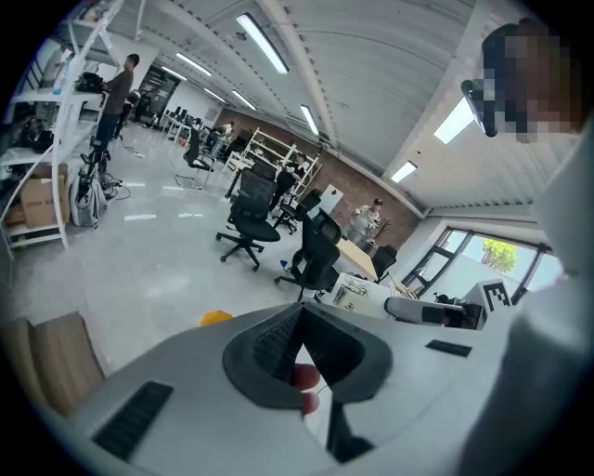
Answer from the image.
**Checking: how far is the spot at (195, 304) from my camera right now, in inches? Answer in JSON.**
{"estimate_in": 34}

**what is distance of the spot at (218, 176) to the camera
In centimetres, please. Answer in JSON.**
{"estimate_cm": 346}

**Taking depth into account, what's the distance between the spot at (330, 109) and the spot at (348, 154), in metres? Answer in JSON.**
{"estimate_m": 1.94}

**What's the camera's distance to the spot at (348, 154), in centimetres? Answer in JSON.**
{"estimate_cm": 423}

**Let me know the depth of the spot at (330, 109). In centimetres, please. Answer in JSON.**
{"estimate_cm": 255}

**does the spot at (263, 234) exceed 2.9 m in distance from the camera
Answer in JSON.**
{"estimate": false}

